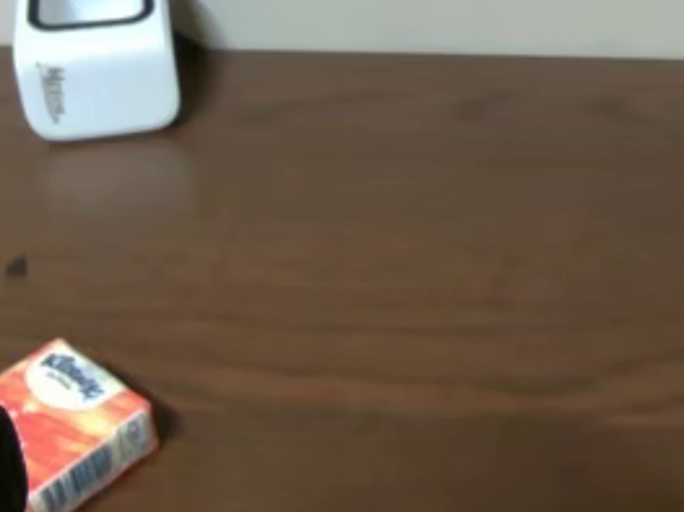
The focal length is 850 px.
> Report the depth value at the spot at pixel <133, 92>. Report lengths in cm.
49.9cm, roughly.
> Need to know the nearer one: the spot at pixel <3, 479> or the spot at pixel <433, 294>.
The spot at pixel <3, 479>.
> Depth reading at the spot at pixel <526, 6>, in cm?
Maybe 56.2cm.
> Between the spot at pixel <573, 294> and the spot at pixel <180, 14>, which is further from where the shot was taken?
The farther one is the spot at pixel <180, 14>.
> So how far away from us is the spot at pixel <32, 35> in this picture, in cm?
It's about 48.5cm away.
